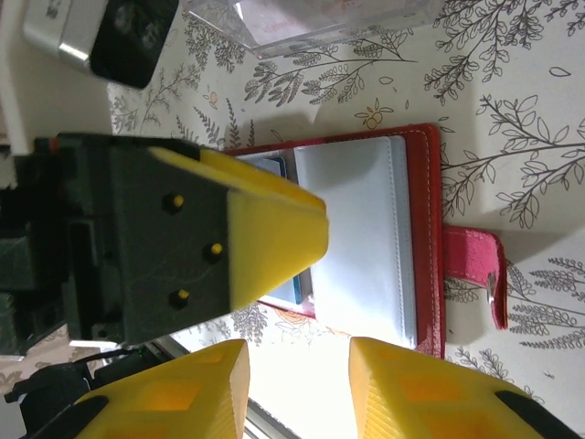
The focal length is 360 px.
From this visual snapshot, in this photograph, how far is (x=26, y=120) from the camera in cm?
11.6

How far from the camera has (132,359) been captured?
0.430 metres

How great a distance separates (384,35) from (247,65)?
0.093 meters

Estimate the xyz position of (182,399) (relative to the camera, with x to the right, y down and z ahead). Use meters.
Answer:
(-0.023, 0.036, 0.071)

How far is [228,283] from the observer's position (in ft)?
0.337

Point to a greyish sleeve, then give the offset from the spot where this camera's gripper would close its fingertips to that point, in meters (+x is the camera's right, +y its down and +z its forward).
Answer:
[361,238], offset (0.030, -0.027, 0.072)

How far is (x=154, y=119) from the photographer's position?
0.313 metres

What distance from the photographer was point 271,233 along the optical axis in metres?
0.105

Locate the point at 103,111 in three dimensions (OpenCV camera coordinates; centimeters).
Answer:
(-7.6, -4.3, 14.1)

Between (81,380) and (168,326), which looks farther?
(81,380)

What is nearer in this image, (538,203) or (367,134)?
(538,203)

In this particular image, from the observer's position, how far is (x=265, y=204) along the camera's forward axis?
0.334 feet

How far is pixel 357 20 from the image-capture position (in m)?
0.153

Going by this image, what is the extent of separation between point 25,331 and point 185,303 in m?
0.048

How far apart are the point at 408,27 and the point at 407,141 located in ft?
0.144

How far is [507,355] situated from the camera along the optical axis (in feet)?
0.454

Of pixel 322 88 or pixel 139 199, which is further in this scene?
pixel 322 88

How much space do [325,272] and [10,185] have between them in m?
0.136
